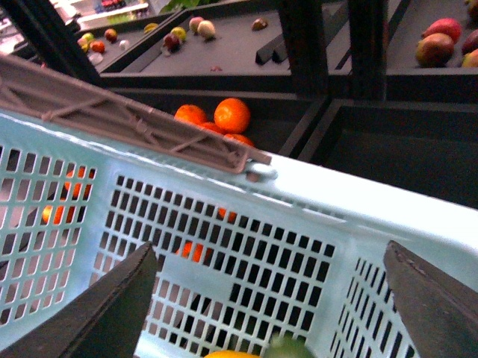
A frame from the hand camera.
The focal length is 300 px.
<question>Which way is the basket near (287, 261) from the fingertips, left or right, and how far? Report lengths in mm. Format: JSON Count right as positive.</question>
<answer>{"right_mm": 47}</answer>
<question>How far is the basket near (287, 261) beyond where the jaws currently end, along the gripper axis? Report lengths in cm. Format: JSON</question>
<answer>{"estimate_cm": 17.3}</answer>
